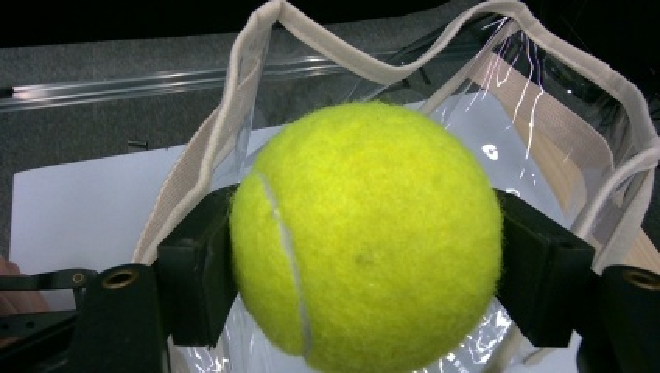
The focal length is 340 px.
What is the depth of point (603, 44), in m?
1.174
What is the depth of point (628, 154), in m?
0.182
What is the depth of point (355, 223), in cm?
6.2
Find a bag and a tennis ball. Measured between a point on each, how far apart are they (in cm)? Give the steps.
Bag: pixel (547, 112), depth ≈ 26.0 cm
Tennis ball: pixel (365, 216), depth ≈ 6.2 cm
Difference in the image plane ≈ 17.4 cm
Depth difference = 26.0 - 6.2 = 19.8 cm
Total distance = √(difference in the image plane² + depth difference²) = √(17.4² + 19.8²) = 26.4 cm
